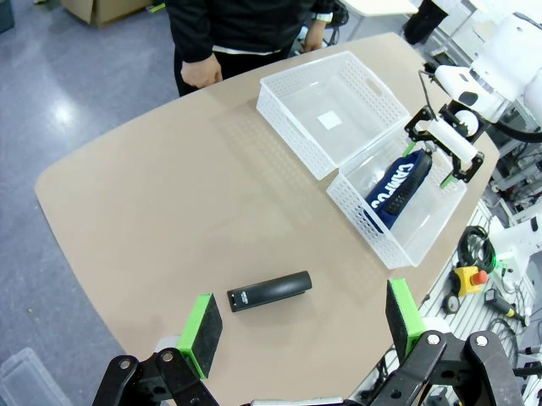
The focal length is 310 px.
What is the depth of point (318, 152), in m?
0.515
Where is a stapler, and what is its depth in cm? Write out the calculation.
Pixel: (269, 291)
Endpoints: (230, 301), (311, 280)
Span in pixels = √((311 − 230)² + (301 − 280)²) = 84 px
True span ≈ 11.9 cm
Depth = focal length × true span / span in pixels = 310 × 11.9 / 84 = 43.9 cm
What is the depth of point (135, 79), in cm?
159.8
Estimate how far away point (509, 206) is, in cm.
216.8
